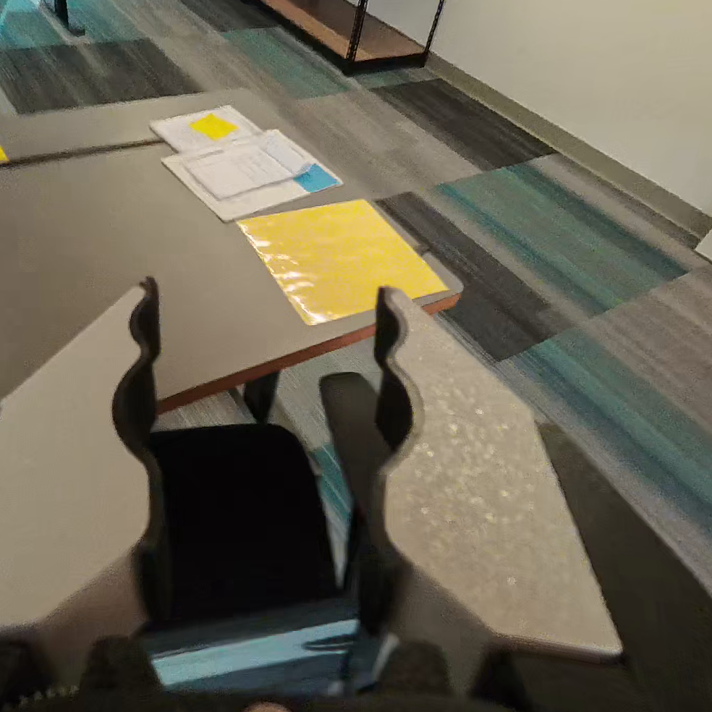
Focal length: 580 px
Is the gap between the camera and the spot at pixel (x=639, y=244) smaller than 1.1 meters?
no
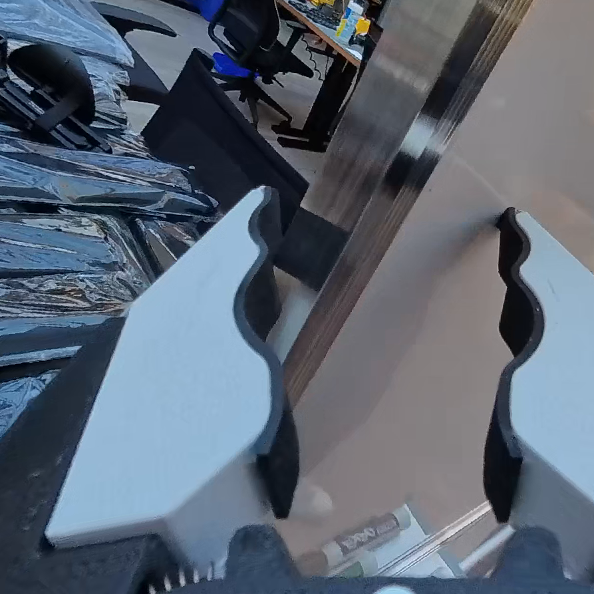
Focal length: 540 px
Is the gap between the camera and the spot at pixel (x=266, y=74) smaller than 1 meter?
no
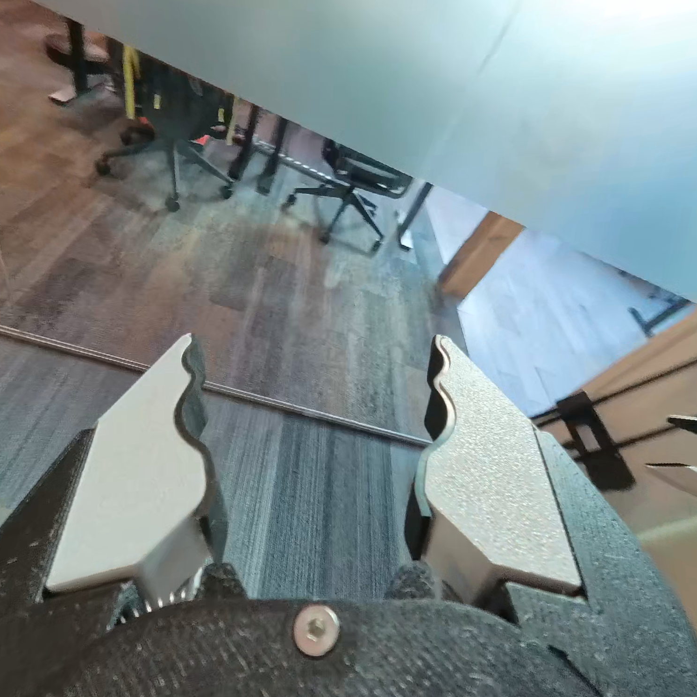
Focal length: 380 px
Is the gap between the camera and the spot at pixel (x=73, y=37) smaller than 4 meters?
yes
